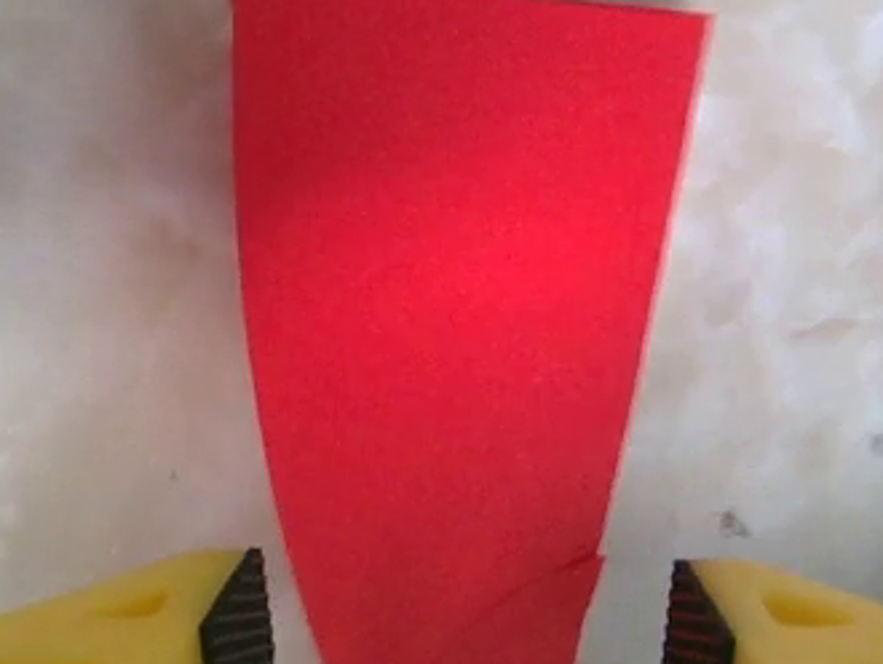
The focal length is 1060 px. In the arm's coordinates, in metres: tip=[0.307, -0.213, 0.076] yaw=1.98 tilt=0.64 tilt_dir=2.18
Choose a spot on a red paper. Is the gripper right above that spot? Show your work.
Red paper: at (458, 156)
Where the gripper would land: (189, 345)
Gap right in the picture ≈ 0.036 m
Gap up in the picture ≈ 0.023 m
Picture right, in the arm's axes = (cos(yaw), sin(yaw)) = (cos(1.98), sin(1.98)) = (-0.398, 0.917)
Picture up, in the arm's axes = (-sin(yaw), cos(yaw)) = (-0.917, -0.398)
Move = gap right * picture right + gap up * picture up = 0.036 * (-0.398, 0.917) + 0.023 * (-0.917, -0.398) = (-0.035, 0.024) m
Goal = tip + move = (0.307, -0.213) + (-0.035, 0.024) = (0.272, -0.189) m
Distance to move = sqrt((-0.035)^2 + 0.024^2) = 0.042 m
Lined up (within 0.02 m)? 0.042 >= 0.02, so no
